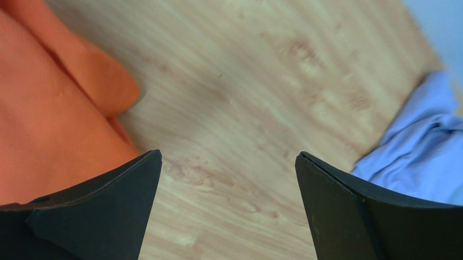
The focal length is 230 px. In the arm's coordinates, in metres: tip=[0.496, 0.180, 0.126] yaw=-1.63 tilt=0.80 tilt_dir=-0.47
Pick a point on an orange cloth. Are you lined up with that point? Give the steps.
Orange cloth: pixel (68, 89)
Spot straight below the gripper: (191, 130)
Gap right in the image ≈ -0.096 m
Gap up in the image ≈ 0.043 m
Image right, in the arm's axes = (cos(yaw), sin(yaw)) = (cos(-1.63), sin(-1.63)) = (-0.059, -0.998)
Image up, in the arm's axes = (-sin(yaw), cos(yaw)) = (0.998, -0.059)
Move = gap right × image right + gap up × image up = -0.096 × (-0.059, -0.998) + 0.043 × (0.998, -0.059) = (0.049, 0.093) m
New position = tip + move = (0.496, 0.180) + (0.049, 0.093) = (0.545, 0.273) m
Length of the move = √(0.049² + 0.093²) = 0.105 m
Lined up (within 0.02 m)? 0.105 ≥ 0.02, so no
